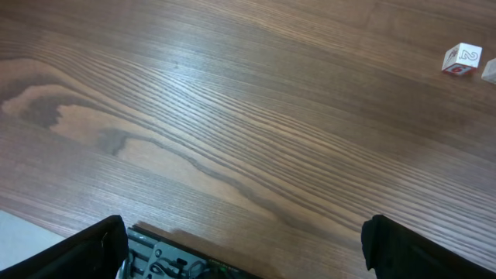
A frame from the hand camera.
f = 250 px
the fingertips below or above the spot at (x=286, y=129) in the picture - Below
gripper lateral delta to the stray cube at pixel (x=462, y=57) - Right: 29.5 cm
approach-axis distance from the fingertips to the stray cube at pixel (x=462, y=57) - 29.1 cm
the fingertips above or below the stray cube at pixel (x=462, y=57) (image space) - Below
